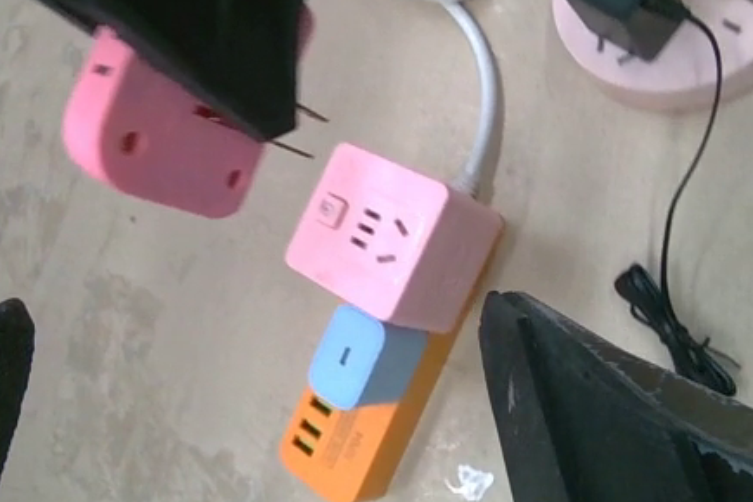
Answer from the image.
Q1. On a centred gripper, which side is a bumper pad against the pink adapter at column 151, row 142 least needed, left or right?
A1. right

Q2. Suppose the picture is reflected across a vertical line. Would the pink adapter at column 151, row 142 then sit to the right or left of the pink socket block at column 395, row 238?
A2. right

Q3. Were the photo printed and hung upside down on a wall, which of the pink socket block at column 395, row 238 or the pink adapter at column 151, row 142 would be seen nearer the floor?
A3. the pink adapter

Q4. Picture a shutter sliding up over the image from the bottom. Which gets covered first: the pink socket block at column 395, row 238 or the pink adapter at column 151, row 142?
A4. the pink socket block

